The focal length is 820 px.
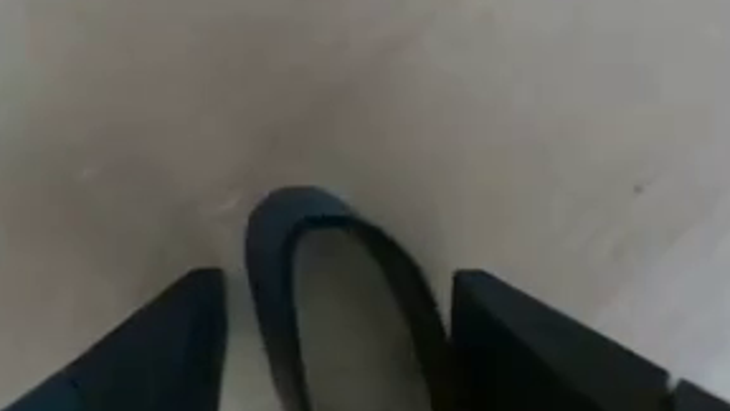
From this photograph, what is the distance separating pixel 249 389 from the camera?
0.332 feet

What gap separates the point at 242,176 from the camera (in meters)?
0.097

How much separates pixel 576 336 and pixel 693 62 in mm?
41

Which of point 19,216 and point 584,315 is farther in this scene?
point 584,315

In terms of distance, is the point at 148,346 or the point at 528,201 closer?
the point at 148,346

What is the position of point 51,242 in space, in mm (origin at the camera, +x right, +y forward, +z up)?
(-37, 93, -4)

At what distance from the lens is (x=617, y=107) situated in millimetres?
107

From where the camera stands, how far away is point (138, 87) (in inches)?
3.58

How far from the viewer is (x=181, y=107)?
0.093 meters

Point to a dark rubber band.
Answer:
(343, 371)

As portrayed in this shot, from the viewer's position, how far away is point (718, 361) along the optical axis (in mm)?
120

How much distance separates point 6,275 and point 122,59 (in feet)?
0.096

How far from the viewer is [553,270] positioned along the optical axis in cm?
11.0

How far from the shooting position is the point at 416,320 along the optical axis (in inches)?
4.04

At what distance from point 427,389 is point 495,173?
2.8 centimetres

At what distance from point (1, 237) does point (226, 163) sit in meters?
0.028

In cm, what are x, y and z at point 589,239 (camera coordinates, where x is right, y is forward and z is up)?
(2.8, 11.1, -0.4)
